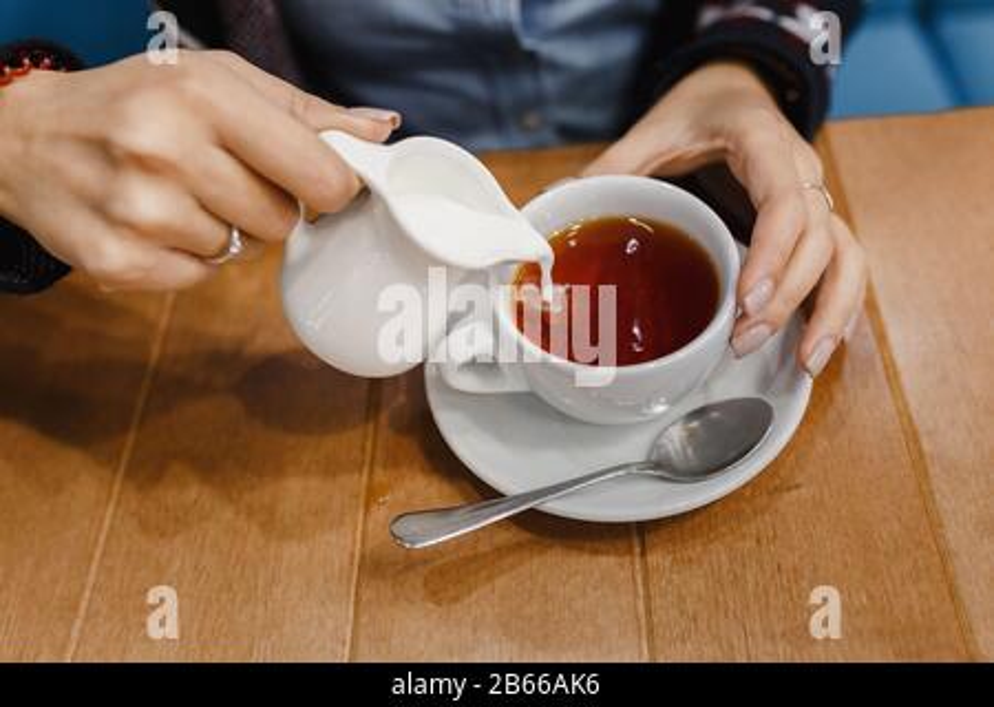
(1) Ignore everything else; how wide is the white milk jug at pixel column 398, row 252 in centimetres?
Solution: About 7.6 centimeters
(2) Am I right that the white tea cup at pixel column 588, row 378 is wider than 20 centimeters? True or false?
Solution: False
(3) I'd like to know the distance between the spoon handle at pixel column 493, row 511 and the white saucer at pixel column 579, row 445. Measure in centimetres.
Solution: About 4.9 centimeters
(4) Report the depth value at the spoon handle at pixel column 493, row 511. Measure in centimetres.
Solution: About 59.1 centimeters
